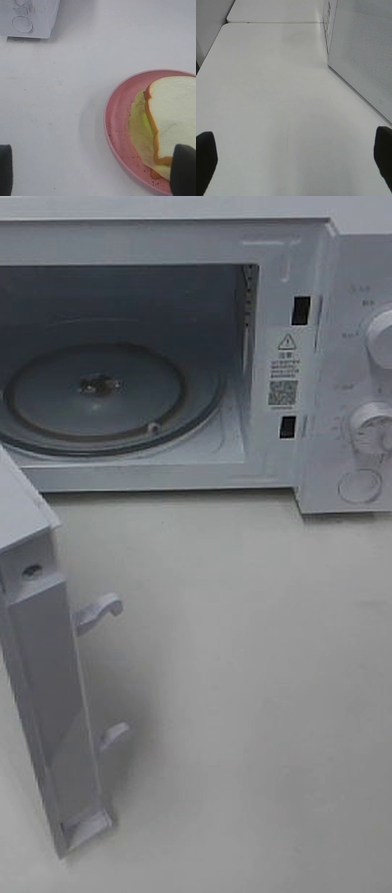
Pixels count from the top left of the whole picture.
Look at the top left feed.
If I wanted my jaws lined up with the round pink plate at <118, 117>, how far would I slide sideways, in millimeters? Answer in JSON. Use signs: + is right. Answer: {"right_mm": 44}
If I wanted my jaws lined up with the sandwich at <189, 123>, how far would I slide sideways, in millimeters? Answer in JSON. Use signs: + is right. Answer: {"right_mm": 130}
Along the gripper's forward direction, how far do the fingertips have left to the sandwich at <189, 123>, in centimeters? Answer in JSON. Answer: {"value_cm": 21.6}
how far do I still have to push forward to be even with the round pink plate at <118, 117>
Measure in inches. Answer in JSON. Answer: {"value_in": 10.8}
